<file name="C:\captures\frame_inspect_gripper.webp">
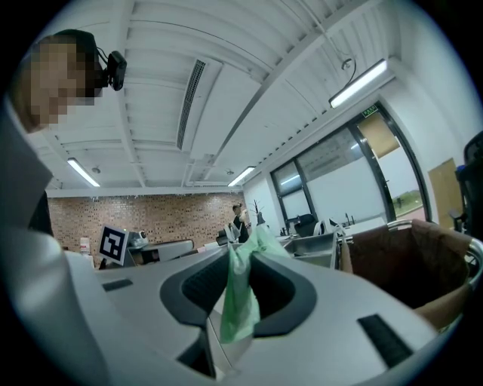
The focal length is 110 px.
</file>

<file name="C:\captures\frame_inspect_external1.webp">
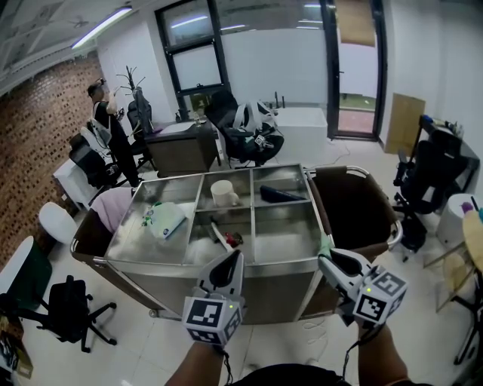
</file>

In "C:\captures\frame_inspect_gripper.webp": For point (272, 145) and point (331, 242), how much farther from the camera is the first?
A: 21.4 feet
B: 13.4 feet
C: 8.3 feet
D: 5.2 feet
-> C
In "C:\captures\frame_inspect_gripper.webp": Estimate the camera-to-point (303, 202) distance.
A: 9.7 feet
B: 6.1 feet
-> A
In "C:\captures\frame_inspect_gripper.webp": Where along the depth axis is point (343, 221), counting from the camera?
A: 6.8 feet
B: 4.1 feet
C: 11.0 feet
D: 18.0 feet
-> A
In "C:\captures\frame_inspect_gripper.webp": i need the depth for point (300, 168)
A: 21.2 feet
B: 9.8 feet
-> B
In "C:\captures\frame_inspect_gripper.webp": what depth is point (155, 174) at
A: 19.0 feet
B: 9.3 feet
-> B
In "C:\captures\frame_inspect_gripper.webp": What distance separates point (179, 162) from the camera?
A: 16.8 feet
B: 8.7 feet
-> B
